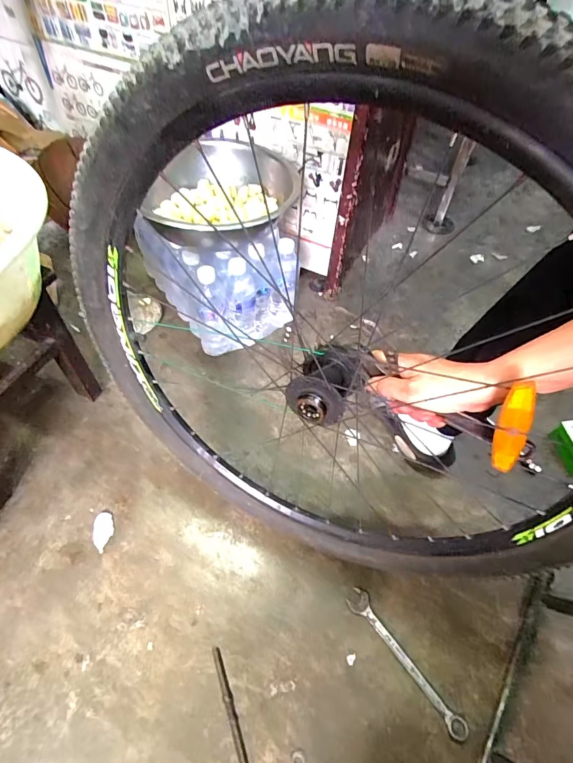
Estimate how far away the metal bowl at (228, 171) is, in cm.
78.6
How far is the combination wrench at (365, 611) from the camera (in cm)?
56.6
